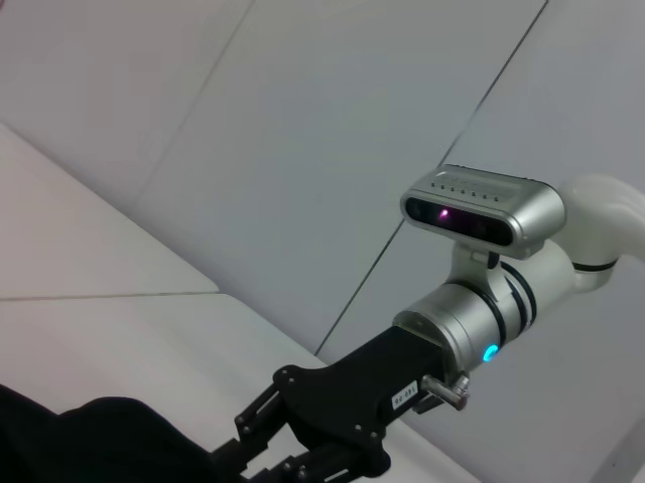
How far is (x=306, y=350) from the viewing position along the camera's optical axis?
0.885 m

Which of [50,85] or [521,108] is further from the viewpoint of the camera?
[50,85]

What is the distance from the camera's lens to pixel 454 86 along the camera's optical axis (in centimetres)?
85.3

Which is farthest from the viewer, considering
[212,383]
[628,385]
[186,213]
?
[186,213]

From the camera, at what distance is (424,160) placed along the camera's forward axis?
0.863 metres

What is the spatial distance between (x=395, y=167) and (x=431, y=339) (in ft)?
1.700

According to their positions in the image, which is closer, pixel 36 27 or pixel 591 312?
pixel 591 312

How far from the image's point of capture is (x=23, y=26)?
3.371 ft

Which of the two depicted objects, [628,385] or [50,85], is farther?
[50,85]

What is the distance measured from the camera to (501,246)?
1.200 ft

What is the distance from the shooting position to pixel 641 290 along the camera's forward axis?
78.9cm

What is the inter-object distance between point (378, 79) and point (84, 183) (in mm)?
501

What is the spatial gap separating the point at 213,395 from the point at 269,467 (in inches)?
3.66

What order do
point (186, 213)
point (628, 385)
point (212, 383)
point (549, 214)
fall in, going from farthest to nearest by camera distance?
1. point (186, 213)
2. point (628, 385)
3. point (212, 383)
4. point (549, 214)

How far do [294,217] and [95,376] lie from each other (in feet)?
1.550

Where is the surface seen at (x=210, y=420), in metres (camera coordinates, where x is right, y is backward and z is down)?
(-0.090, -0.527, 0.150)

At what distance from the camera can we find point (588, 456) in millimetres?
799

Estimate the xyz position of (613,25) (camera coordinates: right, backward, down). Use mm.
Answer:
(383, -799, -284)

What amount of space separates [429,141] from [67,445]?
2.102ft

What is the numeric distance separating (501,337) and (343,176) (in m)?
0.520

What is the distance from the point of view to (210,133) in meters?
0.949

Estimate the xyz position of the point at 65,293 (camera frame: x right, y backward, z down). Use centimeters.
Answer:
(-23.8, -58.7, 4.6)

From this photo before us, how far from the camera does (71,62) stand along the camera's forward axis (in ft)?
3.312
